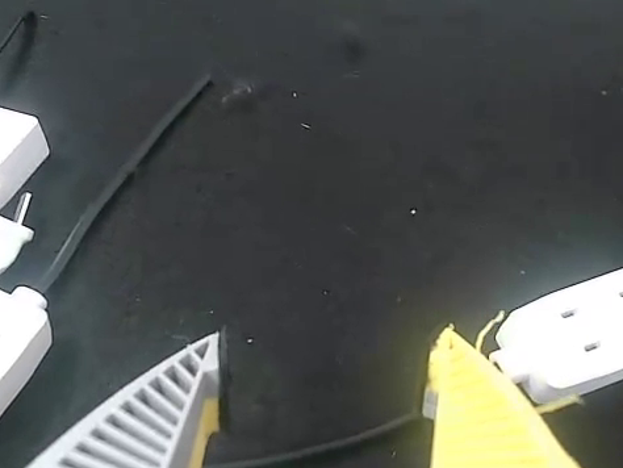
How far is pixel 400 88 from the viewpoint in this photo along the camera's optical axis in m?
0.278

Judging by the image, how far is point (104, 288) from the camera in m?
0.208

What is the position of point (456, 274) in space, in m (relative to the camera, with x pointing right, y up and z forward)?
(0.052, -0.015, 0.219)

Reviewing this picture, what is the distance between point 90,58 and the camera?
280mm

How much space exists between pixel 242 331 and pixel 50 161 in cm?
11.2

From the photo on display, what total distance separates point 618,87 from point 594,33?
1.59 inches

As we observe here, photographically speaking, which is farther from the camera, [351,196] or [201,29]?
[201,29]

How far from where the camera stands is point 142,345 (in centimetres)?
19.7

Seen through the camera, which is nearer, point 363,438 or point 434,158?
point 363,438

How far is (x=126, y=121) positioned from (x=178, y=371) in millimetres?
174

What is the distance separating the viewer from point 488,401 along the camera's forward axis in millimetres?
97

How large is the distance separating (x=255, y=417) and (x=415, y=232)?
0.093m

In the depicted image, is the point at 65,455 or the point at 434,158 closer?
the point at 65,455

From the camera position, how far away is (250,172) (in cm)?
24.4

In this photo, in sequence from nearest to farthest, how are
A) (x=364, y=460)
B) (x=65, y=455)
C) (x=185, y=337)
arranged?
(x=65, y=455), (x=364, y=460), (x=185, y=337)

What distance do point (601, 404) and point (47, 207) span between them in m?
0.206

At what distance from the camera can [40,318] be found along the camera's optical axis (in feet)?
0.600

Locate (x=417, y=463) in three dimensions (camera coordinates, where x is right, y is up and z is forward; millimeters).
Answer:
(31, -68, 180)

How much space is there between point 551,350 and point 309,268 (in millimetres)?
83

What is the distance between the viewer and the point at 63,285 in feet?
0.683

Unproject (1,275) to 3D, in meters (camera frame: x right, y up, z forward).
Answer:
(-0.110, -0.015, 0.207)

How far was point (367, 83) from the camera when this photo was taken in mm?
279

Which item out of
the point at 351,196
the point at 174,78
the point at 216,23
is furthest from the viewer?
the point at 216,23
